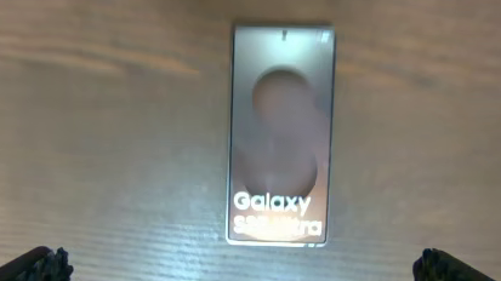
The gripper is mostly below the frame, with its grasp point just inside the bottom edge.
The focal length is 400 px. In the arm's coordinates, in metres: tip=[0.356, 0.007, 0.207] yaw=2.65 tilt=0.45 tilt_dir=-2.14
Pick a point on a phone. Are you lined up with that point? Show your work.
Phone: pixel (282, 53)
Where the gripper would land: (229, 173)
Error right in the picture ≈ 0.038 m
Error up in the picture ≈ 0.092 m
Picture right, in the arm's axes = (cos(yaw), sin(yaw)) = (cos(2.65), sin(2.65)) = (-0.882, 0.472)
Picture up, in the arm's axes = (-sin(yaw), cos(yaw)) = (-0.472, -0.882)
Move = error right × picture right + error up × picture up = 0.038 × (-0.882, 0.472) + 0.092 × (-0.472, -0.882) = (-0.077, -0.063) m
New position = tip + move = (0.356, 0.007) + (-0.077, -0.063) = (0.279, -0.056) m
Distance to move = √((-0.077)² + (-0.063)²) = 0.099 m
Lined up (within 0.02 m)? 0.099 ≥ 0.02, so no
